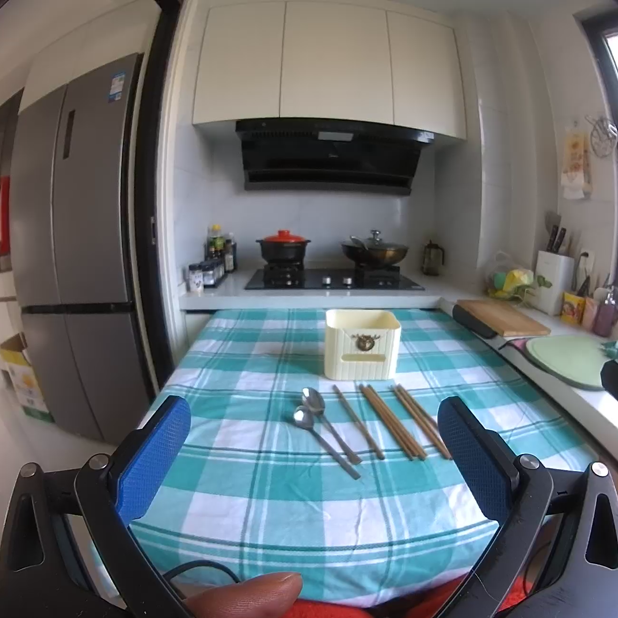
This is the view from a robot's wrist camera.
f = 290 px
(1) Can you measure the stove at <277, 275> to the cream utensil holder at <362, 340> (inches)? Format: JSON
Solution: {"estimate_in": 30.6}
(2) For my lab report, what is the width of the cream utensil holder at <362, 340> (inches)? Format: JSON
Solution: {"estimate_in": 6.4}
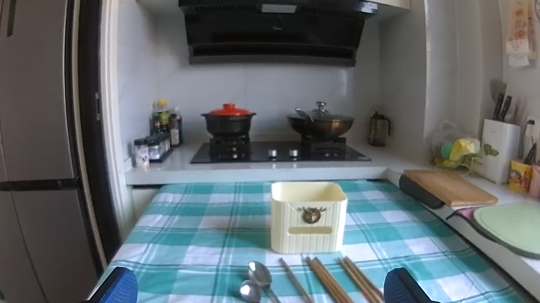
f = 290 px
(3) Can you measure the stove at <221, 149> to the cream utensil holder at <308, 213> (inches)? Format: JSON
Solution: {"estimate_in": 30.6}
